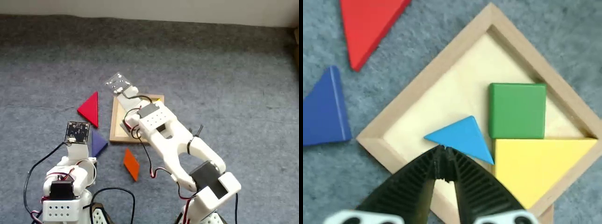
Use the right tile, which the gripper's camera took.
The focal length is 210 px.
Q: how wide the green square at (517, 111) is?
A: 3.6 cm
